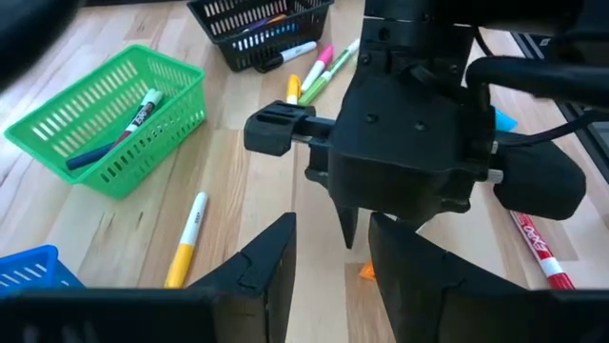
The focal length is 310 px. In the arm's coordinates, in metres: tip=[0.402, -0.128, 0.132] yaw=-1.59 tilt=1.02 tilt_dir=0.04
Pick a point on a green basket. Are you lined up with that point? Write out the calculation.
Green basket: at (81, 120)
Going straight down, the gripper lands at: (341, 322)
Offset right in the image ≈ -0.255 m
Offset up in the image ≈ 0.187 m
Image right, in the arm's axes = (cos(yaw), sin(yaw)) = (cos(-1.59), sin(-1.59)) = (-0.019, -1.000)
Image up, in the arm's axes = (-sin(yaw), cos(yaw)) = (1.000, -0.019)
Move = offset right × image right + offset up × image up = -0.255 × (-0.019, -1.000) + 0.187 × (1.000, -0.019) = (0.192, 0.251) m
New position = tip + move = (0.402, -0.128) + (0.192, 0.251) = (0.594, 0.123) m
Distance to move = √(0.192² + 0.251²) = 0.316 m
Lined up (within 0.02 m)? 0.316 ≥ 0.02, so no
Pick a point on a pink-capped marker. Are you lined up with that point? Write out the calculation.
Pink-capped marker: at (324, 58)
Going straight down, the gripper lands at: (341, 322)
Offset right in the image ≈ 0.001 m
Offset up in the image ≈ 0.285 m
Image right, in the arm's axes = (cos(yaw), sin(yaw)) = (cos(-1.59), sin(-1.59)) = (-0.019, -1.000)
Image up, in the arm's axes = (-sin(yaw), cos(yaw)) = (1.000, -0.019)
Move = offset right × image right + offset up × image up = 0.001 × (-0.019, -1.000) + 0.285 × (1.000, -0.019) = (0.285, -0.006) m
New position = tip + move = (0.402, -0.128) + (0.285, -0.006) = (0.687, -0.134) m
Distance to move = √(0.285² + (-0.006)²) = 0.285 m
Lined up (within 0.02 m)? 0.285 ≥ 0.02, so no
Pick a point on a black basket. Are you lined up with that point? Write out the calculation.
Black basket: at (225, 17)
Going straight down, the gripper lands at: (341, 322)
Offset right in the image ≈ -0.131 m
Offset up in the image ≈ 0.376 m
Image right, in the arm's axes = (cos(yaw), sin(yaw)) = (cos(-1.59), sin(-1.59)) = (-0.019, -1.000)
Image up, in the arm's axes = (-sin(yaw), cos(yaw)) = (1.000, -0.019)
Move = offset right × image right + offset up × image up = -0.131 × (-0.019, -1.000) + 0.376 × (1.000, -0.019) = (0.378, 0.124) m
New position = tip + move = (0.402, -0.128) + (0.378, 0.124) = (0.780, -0.004) m
Distance to move = √(0.378² + 0.124²) = 0.398 m
Lined up (within 0.02 m)? 0.398 ≥ 0.02, so no
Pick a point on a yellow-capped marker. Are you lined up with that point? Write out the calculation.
Yellow-capped marker: at (292, 95)
Going straight down, the gripper lands at: (341, 322)
Offset right in the image ≈ -0.037 m
Offset up in the image ≈ 0.227 m
Image right, in the arm's axes = (cos(yaw), sin(yaw)) = (cos(-1.59), sin(-1.59)) = (-0.019, -1.000)
Image up, in the arm's axes = (-sin(yaw), cos(yaw)) = (1.000, -0.019)
Move = offset right × image right + offset up × image up = -0.037 × (-0.019, -1.000) + 0.227 × (1.000, -0.019) = (0.228, 0.033) m
New position = tip + move = (0.402, -0.128) + (0.228, 0.033) = (0.630, -0.095) m
Distance to move = √(0.228² + 0.033²) = 0.230 m
Lined up (within 0.02 m)? 0.230 ≥ 0.02, so no
